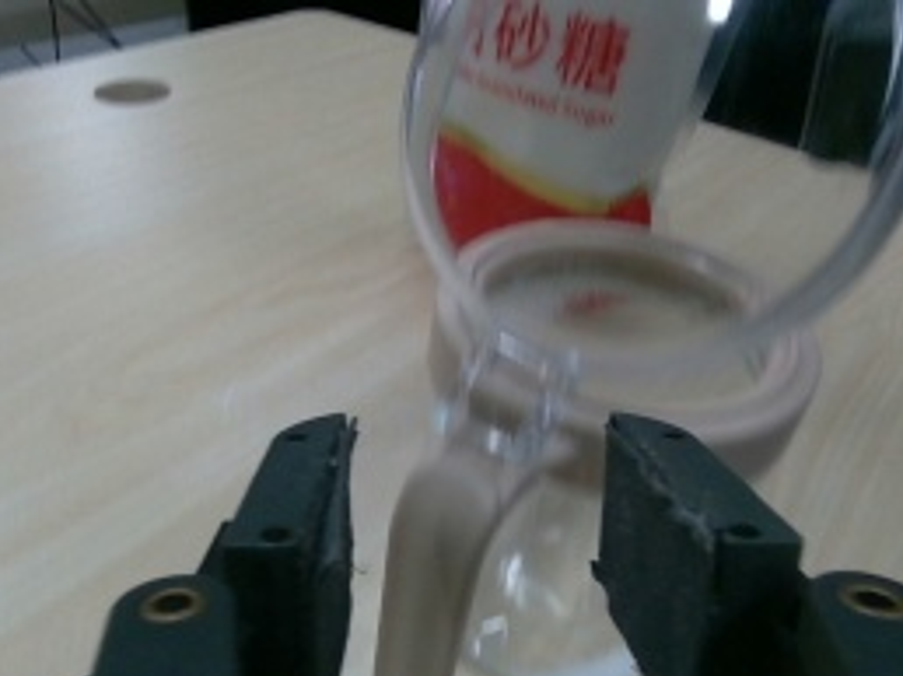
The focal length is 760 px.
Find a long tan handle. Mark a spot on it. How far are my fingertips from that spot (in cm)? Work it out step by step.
Where the fingertips would meet: at (484, 471), depth: about 11.4 cm
Long tan handle: at (453, 499), depth: about 12.6 cm
Forward = object depth - fingertip depth = 12.6 - 11.4 = 1.2 cm
Right of the fingertips: about -0.4 cm
Down from the fingertips: about 0.5 cm
Straight-line distance = sqrt(forward^2 + right^2 + down^2) = sqrt(1.2^2 + (-0.4)^2 + 0.5^2) = 1.4 cm
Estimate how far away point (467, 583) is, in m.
0.131
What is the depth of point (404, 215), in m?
0.385
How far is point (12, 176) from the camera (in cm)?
38.4
